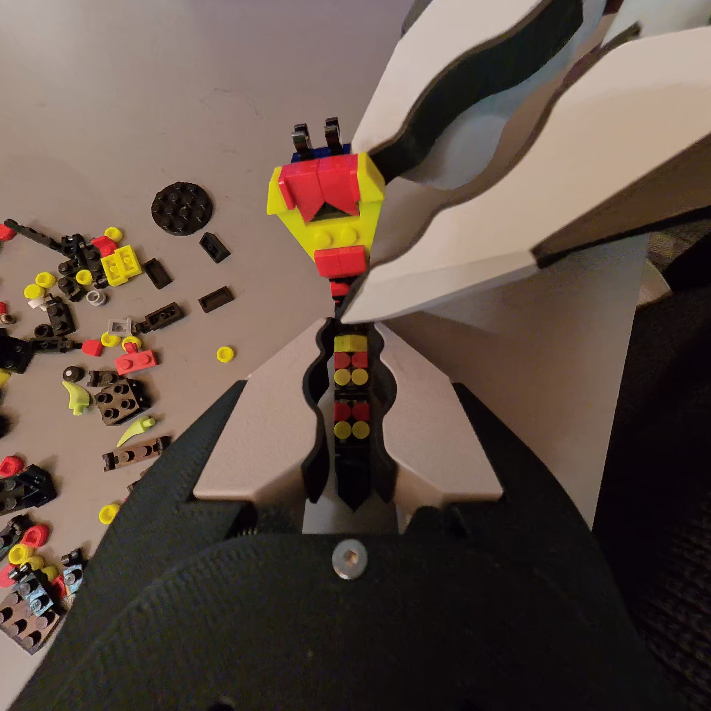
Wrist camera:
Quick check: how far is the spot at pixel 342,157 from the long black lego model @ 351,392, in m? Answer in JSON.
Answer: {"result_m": 0.093}
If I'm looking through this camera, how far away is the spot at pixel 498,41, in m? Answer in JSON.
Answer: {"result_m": 0.069}
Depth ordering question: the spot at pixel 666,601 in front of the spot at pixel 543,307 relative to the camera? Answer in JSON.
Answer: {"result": true}
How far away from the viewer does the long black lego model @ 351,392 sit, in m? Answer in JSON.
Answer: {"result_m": 0.139}
